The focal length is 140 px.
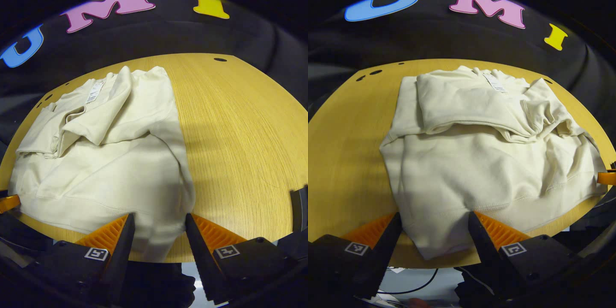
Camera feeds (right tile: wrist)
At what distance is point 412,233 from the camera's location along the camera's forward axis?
11.6 centimetres

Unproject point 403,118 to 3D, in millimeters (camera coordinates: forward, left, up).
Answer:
(209, 97, 68)

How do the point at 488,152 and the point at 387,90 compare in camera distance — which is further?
the point at 387,90

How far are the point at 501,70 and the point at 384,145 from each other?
1.875ft

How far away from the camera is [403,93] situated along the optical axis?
0.863 ft

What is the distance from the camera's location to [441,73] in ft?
1.10

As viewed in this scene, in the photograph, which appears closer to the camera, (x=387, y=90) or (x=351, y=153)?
(x=351, y=153)

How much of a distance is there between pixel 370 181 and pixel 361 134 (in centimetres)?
11.1

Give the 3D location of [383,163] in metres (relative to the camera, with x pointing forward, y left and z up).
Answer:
(0.168, 0.109, -0.014)

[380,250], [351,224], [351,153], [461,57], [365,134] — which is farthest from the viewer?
[461,57]

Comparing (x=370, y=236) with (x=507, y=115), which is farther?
(x=507, y=115)

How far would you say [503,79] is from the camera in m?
0.38

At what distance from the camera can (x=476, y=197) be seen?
14.7 centimetres

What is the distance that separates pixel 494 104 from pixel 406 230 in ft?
0.79

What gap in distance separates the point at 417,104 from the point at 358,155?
0.15 m

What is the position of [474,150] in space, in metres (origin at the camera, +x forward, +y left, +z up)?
(0.190, -0.018, 0.006)

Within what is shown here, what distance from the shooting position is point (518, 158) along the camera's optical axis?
0.19 meters

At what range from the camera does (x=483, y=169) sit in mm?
171

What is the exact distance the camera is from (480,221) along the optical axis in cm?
11.4

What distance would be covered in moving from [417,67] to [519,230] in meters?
0.59

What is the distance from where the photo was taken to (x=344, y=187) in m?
0.14

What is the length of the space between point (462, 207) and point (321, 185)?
0.22 m

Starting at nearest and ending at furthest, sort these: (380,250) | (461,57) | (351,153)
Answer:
(380,250) < (351,153) < (461,57)
